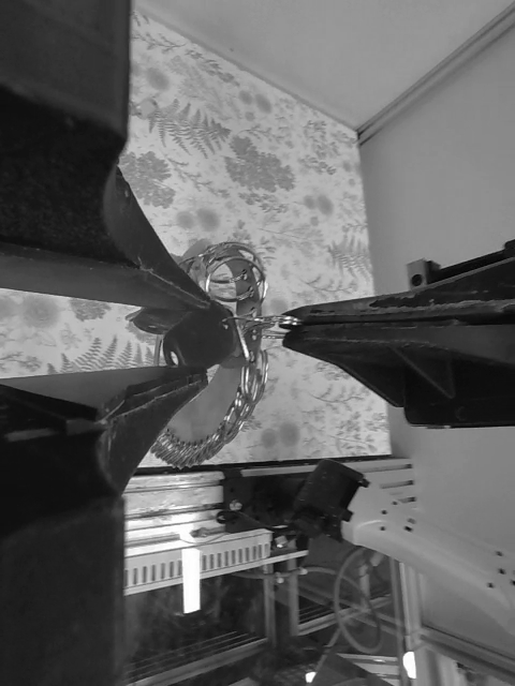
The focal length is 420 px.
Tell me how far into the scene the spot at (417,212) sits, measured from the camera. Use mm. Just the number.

834

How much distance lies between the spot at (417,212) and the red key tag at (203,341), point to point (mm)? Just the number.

810

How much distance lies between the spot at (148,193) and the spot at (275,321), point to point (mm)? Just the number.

526

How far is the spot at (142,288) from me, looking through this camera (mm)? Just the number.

94

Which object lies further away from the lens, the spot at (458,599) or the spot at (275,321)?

spot at (458,599)

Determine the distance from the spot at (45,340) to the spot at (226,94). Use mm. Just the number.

540

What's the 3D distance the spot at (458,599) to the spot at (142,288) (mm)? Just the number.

823

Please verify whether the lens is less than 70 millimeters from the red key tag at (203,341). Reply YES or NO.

NO.

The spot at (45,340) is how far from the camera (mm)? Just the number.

479

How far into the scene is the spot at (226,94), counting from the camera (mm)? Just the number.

730

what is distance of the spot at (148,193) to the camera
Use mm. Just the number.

598

